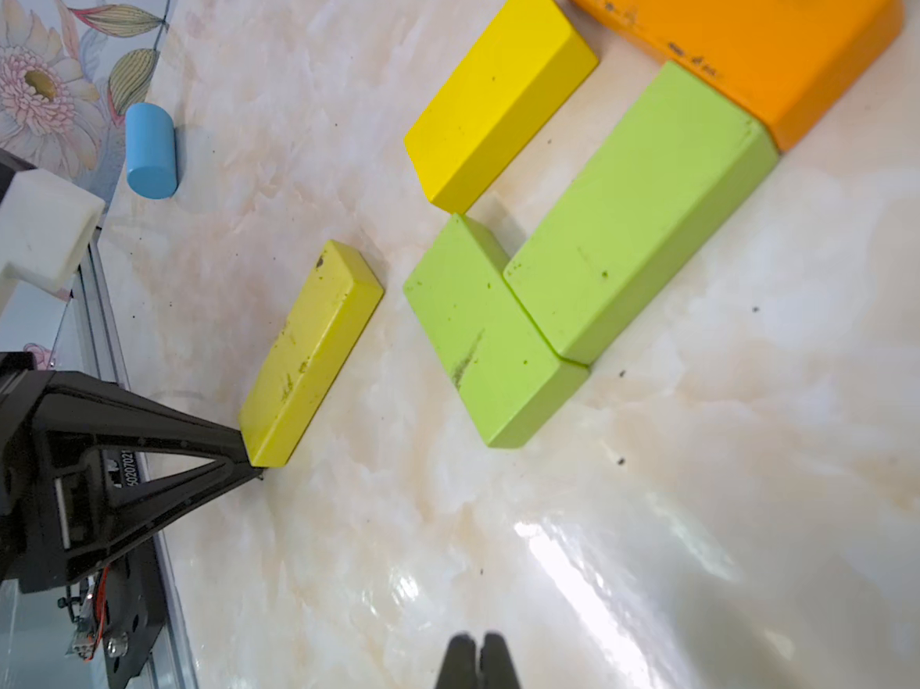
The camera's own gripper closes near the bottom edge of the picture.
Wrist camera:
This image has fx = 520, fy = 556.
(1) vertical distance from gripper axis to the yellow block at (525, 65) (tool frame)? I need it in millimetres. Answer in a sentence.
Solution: Go 95 millimeters up.
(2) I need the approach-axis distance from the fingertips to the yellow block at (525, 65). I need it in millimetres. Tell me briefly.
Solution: Something like 103 millimeters.
